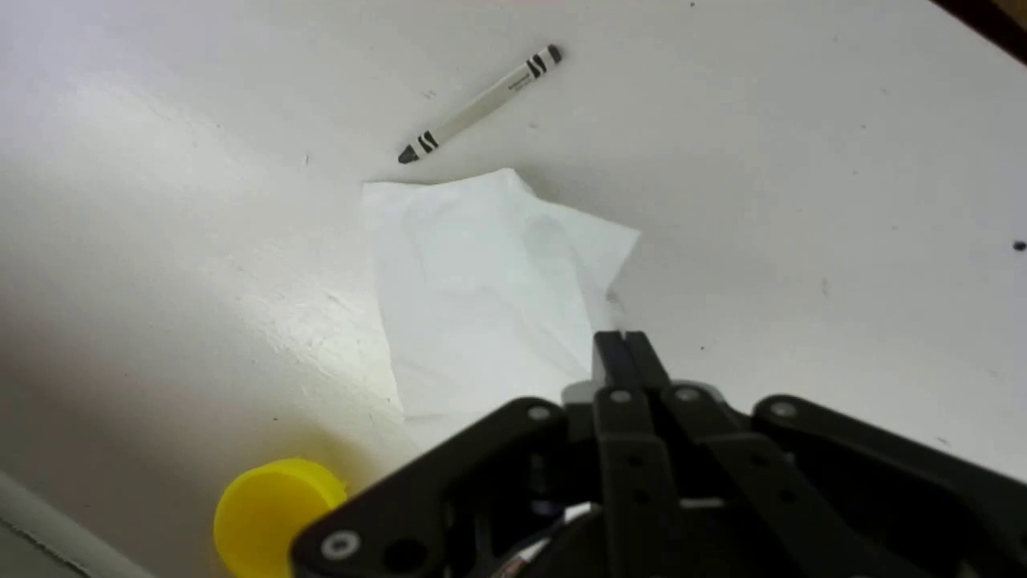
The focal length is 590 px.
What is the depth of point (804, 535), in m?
0.078
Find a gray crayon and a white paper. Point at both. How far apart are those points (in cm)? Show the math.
Gray crayon: at (481, 103), depth ≈ 27.7 cm
White paper: at (481, 297), depth ≈ 29.0 cm
Difference across the image ≈ 9.1 cm
Depth difference = 29.0 - 27.7 = 1.3 cm
Straight-line distance = √(difference across the image² + depth difference²) = √(9.1² + 1.3²) = 9.2 cm
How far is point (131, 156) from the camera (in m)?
0.298
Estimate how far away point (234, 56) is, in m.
0.285
